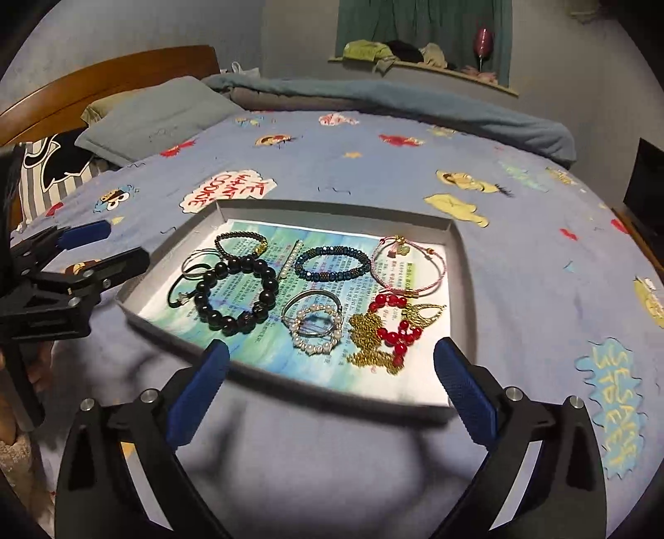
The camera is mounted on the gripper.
Prompt: Could you estimate how far the surface at (x=194, y=219) is from the camera? Answer in inches.
Response: approx. 11.0 inches

Prompt: Which is more close to camera, the surface at (x=233, y=113) or the surface at (x=284, y=231)?
Response: the surface at (x=284, y=231)

Prompt: Along the viewing direction, how far away is the surface at (x=336, y=234)? Answer in inches.
Response: approx. 11.0 inches

Prompt: If I'm looking through this camera, how far away is the surface at (x=140, y=335)? Answer in inches.
Response: approx. 7.2 inches

Prompt: Quick one: depth of the surface at (x=280, y=330)? Answer in inches.
Response: approx. 7.6 inches

Prompt: How far away from the viewer does the surface at (x=168, y=292) sit? Answer in inches.
Response: approx. 8.8 inches

